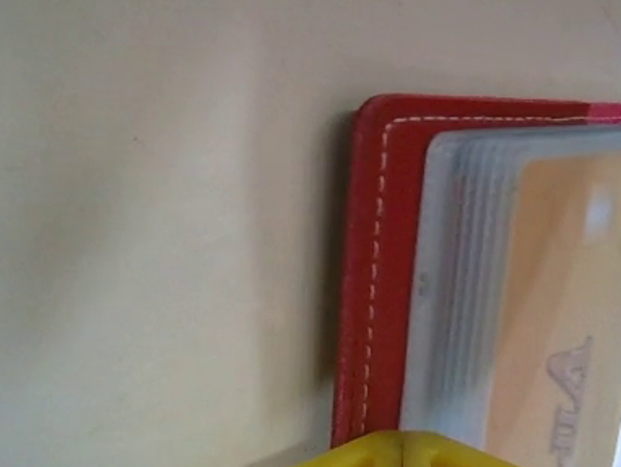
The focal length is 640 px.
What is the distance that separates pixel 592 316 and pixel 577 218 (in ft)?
0.061

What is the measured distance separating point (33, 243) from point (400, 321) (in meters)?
0.045

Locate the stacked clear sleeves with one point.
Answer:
(449, 277)

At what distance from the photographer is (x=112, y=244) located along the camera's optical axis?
6.9 centimetres

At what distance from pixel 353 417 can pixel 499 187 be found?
0.037 metres

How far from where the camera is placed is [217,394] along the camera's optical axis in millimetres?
82

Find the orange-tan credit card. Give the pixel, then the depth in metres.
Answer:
(571, 309), 0.094 metres

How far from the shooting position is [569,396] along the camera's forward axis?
100 mm

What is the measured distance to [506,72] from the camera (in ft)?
0.329

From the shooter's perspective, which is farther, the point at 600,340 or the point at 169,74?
the point at 600,340

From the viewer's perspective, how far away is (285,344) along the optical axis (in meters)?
0.086

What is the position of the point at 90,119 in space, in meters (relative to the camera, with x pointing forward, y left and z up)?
(0.064, 0.021, 0.011)

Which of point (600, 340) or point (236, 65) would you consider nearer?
point (236, 65)

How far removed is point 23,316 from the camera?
0.215ft

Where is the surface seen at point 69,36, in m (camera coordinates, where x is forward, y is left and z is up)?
(0.061, 0.022, 0.018)

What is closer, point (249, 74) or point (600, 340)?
point (249, 74)

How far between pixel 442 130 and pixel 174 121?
0.034 metres

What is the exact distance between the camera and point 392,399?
0.088m

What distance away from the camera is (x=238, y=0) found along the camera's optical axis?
0.230ft
